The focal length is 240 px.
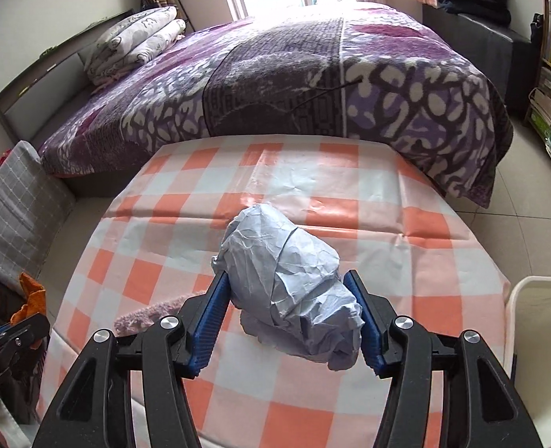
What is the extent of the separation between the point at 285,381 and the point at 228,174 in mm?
274

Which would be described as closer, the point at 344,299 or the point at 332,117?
the point at 344,299

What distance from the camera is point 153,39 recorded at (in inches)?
43.54

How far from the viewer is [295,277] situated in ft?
0.314

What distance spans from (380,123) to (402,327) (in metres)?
0.353

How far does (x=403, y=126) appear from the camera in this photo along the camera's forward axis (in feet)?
1.056

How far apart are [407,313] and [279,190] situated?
0.661ft

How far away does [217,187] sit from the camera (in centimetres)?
32.7

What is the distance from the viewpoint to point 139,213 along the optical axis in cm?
34.4

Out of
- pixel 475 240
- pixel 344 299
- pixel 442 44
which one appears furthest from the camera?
pixel 442 44

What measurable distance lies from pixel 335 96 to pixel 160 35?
1.609 meters

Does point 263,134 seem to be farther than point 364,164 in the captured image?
Yes

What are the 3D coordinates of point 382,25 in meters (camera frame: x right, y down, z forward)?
(0.293, -0.561, 0.465)

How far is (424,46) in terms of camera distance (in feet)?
1.065

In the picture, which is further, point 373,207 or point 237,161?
point 237,161

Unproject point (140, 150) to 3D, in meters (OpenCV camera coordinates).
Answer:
(-0.352, -0.187, 0.542)

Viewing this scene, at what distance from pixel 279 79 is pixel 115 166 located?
0.577m

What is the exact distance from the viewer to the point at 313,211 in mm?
269

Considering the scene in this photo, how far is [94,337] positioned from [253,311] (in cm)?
6.8

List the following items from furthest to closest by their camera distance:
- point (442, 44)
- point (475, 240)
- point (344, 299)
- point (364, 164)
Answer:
point (442, 44), point (364, 164), point (475, 240), point (344, 299)

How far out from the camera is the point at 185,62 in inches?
23.75

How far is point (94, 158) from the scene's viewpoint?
24.66 inches

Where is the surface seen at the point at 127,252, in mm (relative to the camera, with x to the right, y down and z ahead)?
(-219, 44, 311)
